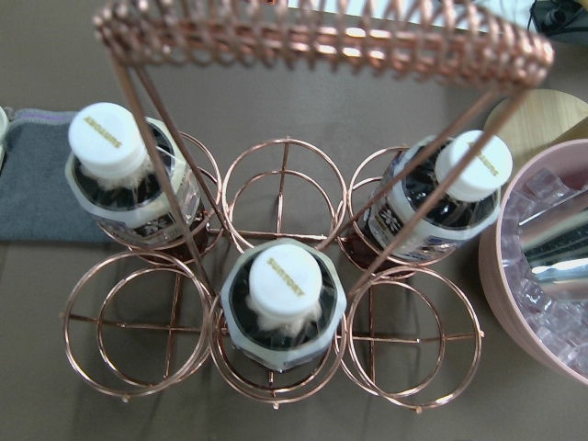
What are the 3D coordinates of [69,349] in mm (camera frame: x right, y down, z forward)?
(-135, 78, 254)

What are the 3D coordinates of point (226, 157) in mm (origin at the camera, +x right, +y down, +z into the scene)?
(-67, -61, 417)

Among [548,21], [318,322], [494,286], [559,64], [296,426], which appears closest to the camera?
[318,322]

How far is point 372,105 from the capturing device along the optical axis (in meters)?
0.447

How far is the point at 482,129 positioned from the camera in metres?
0.452

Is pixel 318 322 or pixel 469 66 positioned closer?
pixel 469 66

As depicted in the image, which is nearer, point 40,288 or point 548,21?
point 40,288

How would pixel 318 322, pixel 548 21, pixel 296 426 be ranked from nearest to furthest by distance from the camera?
pixel 318 322
pixel 296 426
pixel 548 21

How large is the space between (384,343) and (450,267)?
96mm

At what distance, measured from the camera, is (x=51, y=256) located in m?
0.378

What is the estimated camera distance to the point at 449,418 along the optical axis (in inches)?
14.39

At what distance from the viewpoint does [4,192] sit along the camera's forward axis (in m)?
0.371

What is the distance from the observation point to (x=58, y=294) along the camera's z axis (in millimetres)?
370

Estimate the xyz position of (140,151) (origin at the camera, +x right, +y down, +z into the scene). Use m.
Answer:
(-0.072, -0.031, 0.196)

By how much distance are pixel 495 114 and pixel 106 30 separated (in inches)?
17.67

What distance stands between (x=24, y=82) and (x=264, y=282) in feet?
1.285

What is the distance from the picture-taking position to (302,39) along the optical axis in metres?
0.101

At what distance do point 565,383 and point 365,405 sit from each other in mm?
185

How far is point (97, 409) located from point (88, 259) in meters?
0.126

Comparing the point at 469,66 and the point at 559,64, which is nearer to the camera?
the point at 469,66

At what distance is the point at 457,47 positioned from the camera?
103 mm

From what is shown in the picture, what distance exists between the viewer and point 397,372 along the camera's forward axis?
374 millimetres

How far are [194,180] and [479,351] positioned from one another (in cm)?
21.4
